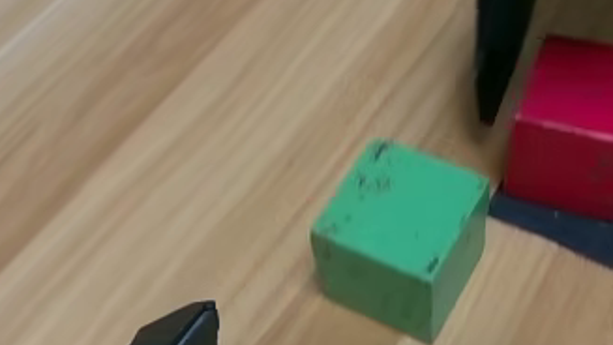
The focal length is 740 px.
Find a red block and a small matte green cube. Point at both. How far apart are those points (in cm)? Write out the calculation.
Red block: at (587, 109), depth ~ 23.0 cm
Small matte green cube: at (400, 233), depth ~ 20.8 cm
Difference across the image ~ 7.2 cm
Depth difference = 23.0 - 20.8 = 2.2 cm
Distance = sqrt(difference across the image**2 + depth difference**2) = sqrt(7.2**2 + 2.2**2) = 7.5 cm
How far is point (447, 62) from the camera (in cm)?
30.1
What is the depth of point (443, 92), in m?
0.292
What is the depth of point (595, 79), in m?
0.235
